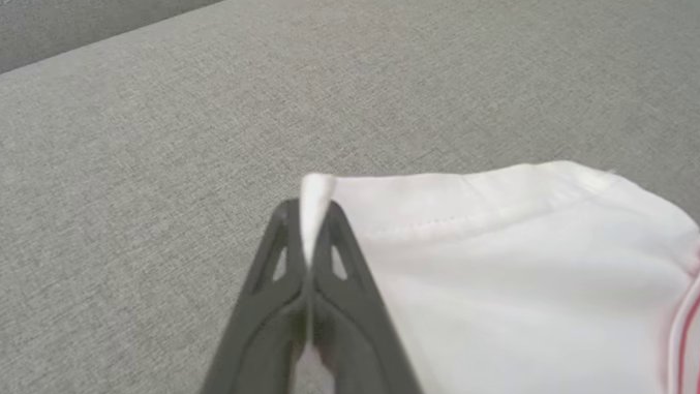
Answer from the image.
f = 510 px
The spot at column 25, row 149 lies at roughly 8.2 in from the camera.
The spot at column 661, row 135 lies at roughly 10.9 in from the camera.
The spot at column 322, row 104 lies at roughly 9.7 in from the camera.
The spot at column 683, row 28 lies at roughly 13.9 in from the camera.
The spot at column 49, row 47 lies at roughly 13.4 in from the camera.
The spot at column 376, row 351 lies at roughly 2.8 in from the camera.
